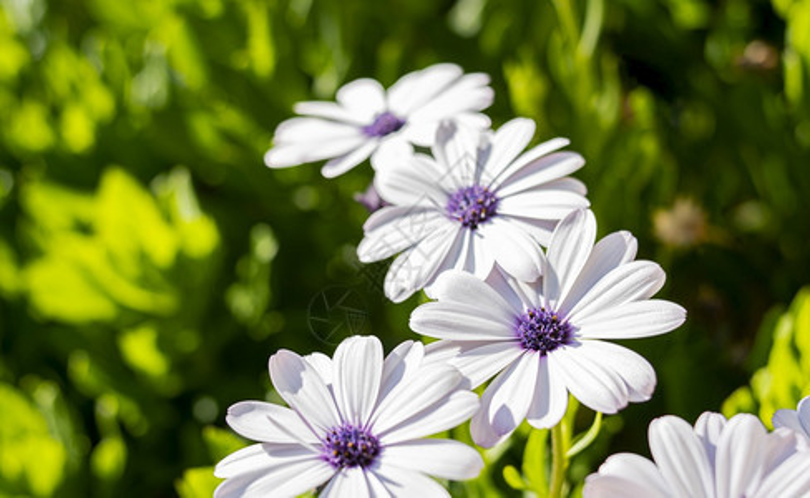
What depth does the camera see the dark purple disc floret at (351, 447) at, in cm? 34
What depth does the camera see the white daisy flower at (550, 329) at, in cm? 35
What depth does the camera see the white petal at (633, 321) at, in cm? 34
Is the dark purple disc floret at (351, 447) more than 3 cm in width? No.
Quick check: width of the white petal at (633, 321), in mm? 8
